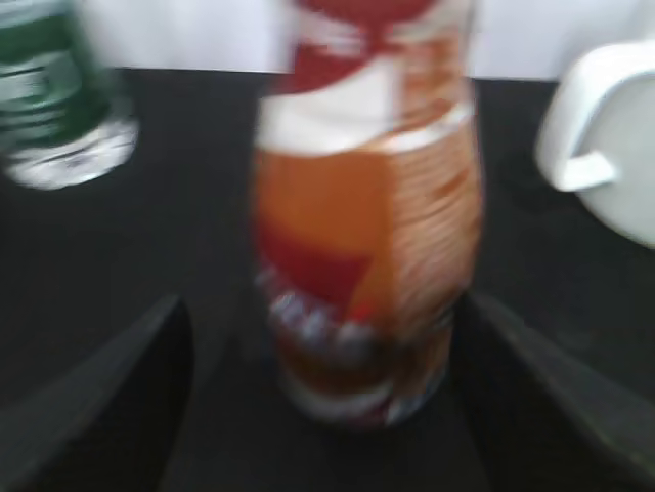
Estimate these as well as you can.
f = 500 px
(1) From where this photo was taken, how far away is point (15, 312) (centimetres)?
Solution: 17.4 centimetres
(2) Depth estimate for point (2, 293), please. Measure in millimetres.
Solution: 180 millimetres
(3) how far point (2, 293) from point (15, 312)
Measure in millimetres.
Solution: 11 millimetres
